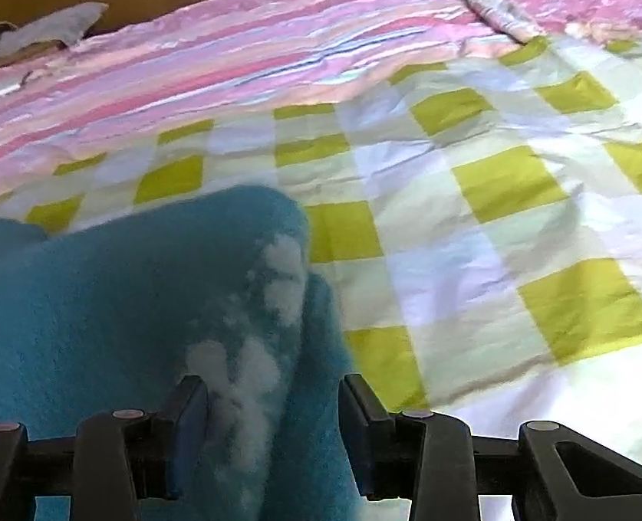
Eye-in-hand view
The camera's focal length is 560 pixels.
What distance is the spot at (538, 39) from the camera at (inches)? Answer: Depth: 19.0 inches.
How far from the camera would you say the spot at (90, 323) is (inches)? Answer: Approximately 7.9 inches.
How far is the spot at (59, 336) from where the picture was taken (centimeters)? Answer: The depth is 20.0 centimeters.
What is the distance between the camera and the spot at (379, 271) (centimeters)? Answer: Roughly 29.7 centimeters from the viewpoint.
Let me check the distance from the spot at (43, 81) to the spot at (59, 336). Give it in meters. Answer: I'd say 0.859 meters.
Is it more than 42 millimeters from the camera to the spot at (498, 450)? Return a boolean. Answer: true
